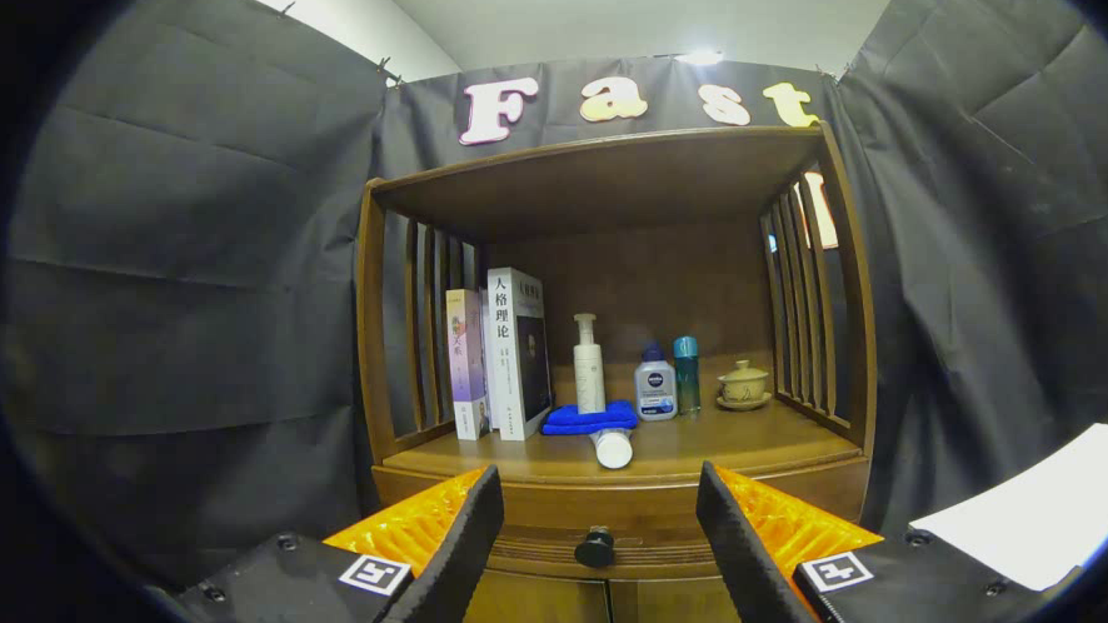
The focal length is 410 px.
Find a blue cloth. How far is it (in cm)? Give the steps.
Pixel: (565, 420)
Opposite edges: (543, 422), (636, 414)
Size in the image = √((636 − 543)² + (422 − 414)²) = 93 px
True size ≈ 13.2 cm
Depth = focal length × true size ÷ size in the image = 410 × 13.2 ÷ 93 = 58.2 cm
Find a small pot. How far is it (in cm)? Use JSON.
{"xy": [743, 383], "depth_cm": 59.5}
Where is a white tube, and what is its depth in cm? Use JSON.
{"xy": [610, 439], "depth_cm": 39.0}
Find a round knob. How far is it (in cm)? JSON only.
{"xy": [593, 552], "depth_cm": 32.4}
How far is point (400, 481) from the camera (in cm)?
38.8
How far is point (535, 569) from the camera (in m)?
0.347
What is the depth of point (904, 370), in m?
0.941
